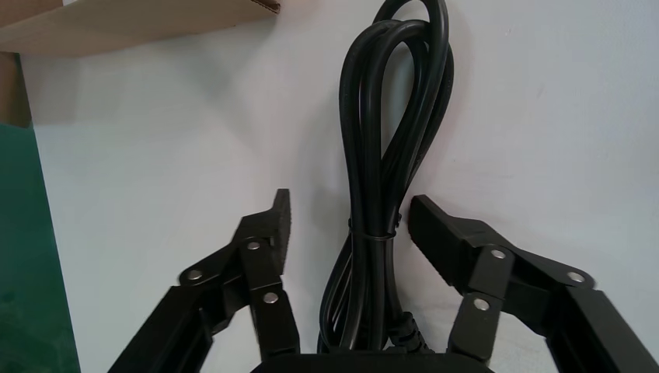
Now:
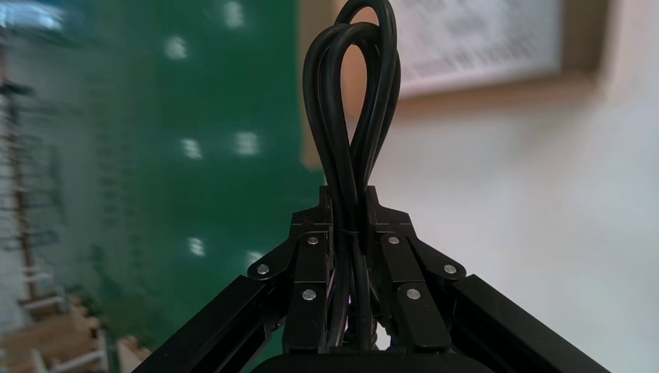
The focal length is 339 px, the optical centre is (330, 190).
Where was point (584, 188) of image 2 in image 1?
[265, 91]
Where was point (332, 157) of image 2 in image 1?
on the gripper
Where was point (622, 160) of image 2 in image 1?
[294, 48]
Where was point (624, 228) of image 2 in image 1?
[304, 138]
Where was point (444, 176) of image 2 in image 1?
[136, 91]
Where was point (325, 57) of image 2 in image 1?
moved
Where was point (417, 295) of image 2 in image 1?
on the gripper
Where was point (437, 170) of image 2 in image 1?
[127, 84]
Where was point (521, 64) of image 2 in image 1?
out of view
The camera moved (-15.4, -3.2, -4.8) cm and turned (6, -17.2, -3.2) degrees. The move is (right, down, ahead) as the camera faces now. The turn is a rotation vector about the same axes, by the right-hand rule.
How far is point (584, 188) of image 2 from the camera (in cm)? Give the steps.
Same point in image 1: (265, 91)
Lens distortion: small
Corrected for the turn = (265, 91) rotated by (-6, 17.2, 3.2) degrees = (373, 129)
Disparity in x = 373 - 584 = -211 px
Pixels from centre = 373 - 330 = 43 px
Depth = (focal length · move right - pixels from centre · move ahead) / disparity = (339 · (-15.4) - 43 · (-4.8)) / (-211) = (-5220.6 - (-206.4)) / (-211) = -5014.2 / (-211) = 23.8 cm
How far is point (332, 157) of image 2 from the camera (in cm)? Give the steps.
Same point in image 1: it moves with the camera, so can't triangulate
Depth by eye ≈ 14.7 cm
